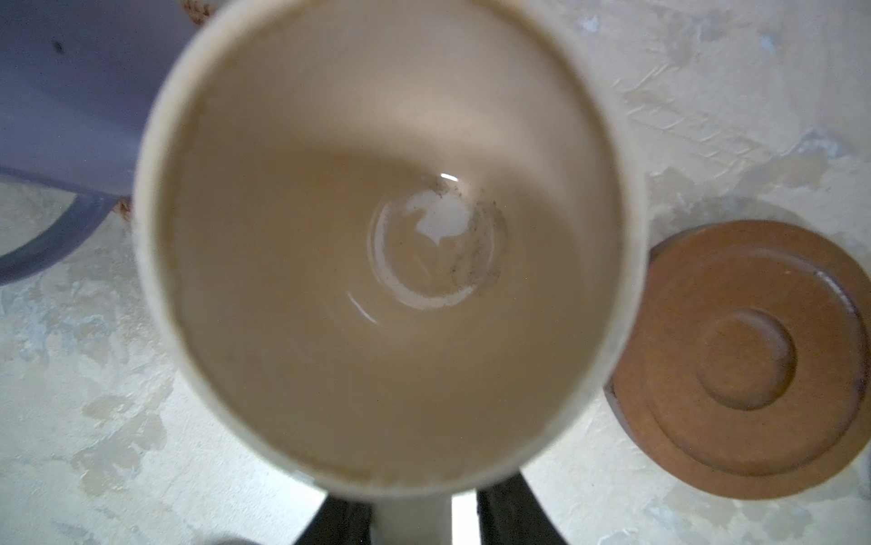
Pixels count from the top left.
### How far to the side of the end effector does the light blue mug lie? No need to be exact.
93 millimeters left

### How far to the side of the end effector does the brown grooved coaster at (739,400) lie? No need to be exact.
135 millimeters right

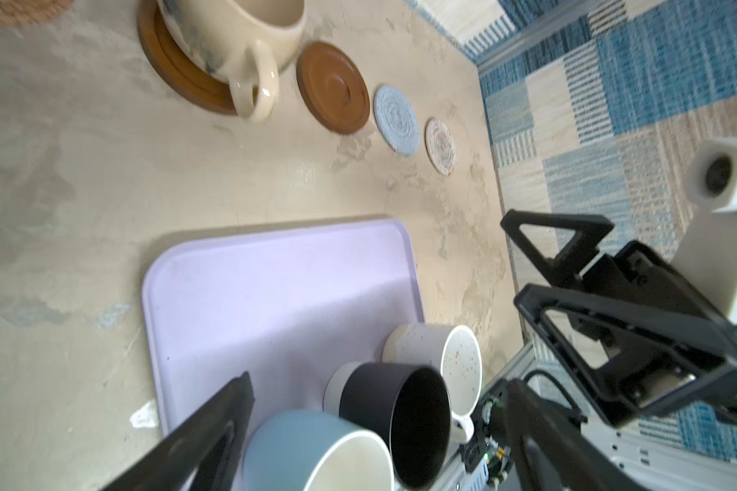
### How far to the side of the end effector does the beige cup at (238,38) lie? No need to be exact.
94 millimeters left

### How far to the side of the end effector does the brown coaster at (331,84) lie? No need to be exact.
54 millimeters left

